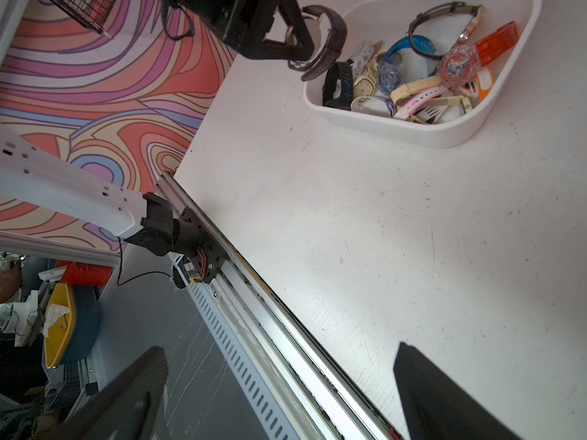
Need depth of the point at column 186, row 136 from the camera.

70.8cm.

Need depth of the point at column 304, row 203 from the camera.

41.1cm.

Need depth of the point at column 47, row 217 from the camera.

57.4cm.

Need depth of the point at column 57, row 281 from the camera.

65.0cm.

